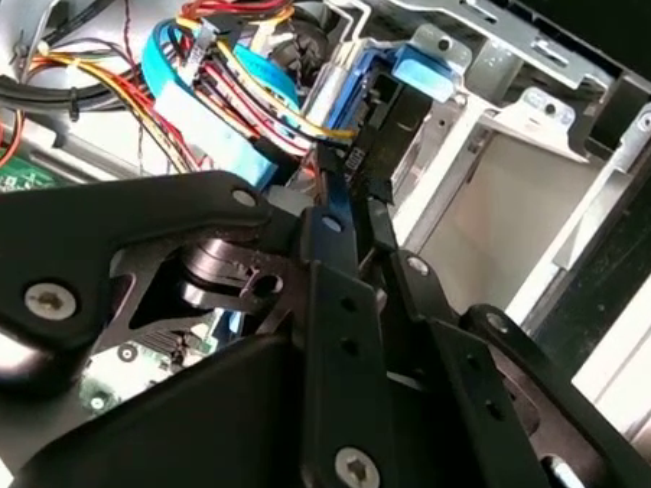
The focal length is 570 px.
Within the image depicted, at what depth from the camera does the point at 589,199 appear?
163 mm

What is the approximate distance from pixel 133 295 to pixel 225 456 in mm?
37

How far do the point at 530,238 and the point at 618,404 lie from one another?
0.25 meters

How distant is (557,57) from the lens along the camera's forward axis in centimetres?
15.1

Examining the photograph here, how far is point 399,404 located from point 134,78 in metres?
0.21

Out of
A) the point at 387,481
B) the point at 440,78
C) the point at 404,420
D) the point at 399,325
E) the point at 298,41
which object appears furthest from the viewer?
the point at 298,41

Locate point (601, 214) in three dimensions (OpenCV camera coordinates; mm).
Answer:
(78, -8, 163)

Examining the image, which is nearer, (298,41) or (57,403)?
(57,403)

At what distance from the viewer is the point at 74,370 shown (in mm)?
69

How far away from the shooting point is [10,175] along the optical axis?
302 mm

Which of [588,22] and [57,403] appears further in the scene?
[588,22]

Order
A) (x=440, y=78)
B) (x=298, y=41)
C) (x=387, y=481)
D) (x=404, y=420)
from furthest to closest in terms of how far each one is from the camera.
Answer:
(x=298, y=41)
(x=440, y=78)
(x=404, y=420)
(x=387, y=481)

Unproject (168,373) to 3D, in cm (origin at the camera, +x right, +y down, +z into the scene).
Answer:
(-9.6, 7.8, 34.4)

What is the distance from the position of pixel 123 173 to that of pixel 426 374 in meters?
0.26

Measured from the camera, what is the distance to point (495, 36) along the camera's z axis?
5.83 inches

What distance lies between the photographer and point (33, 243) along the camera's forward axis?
0.242 ft

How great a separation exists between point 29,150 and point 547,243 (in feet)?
0.89

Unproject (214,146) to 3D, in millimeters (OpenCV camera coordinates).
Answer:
(-31, -27, 157)

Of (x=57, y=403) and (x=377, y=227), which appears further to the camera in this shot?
(x=377, y=227)

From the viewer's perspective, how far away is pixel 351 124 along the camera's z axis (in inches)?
6.62

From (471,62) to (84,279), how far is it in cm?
13.1

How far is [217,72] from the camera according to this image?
0.15m

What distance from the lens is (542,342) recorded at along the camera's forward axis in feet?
0.56
